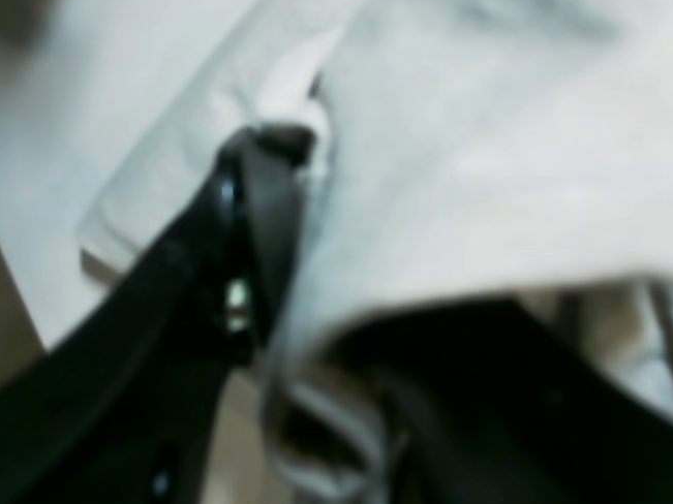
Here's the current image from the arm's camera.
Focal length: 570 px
Range to the spot at pixel column 132, row 40? -> ~19.5cm
Range to the spot at pixel column 14, row 100? -> ~20.1cm
Range to the spot at pixel column 133, row 145? -> ~19.4cm
Range to the spot at pixel column 13, row 247? -> ~20.2cm
Range to the spot at pixel column 160, row 118? -> ~19.1cm
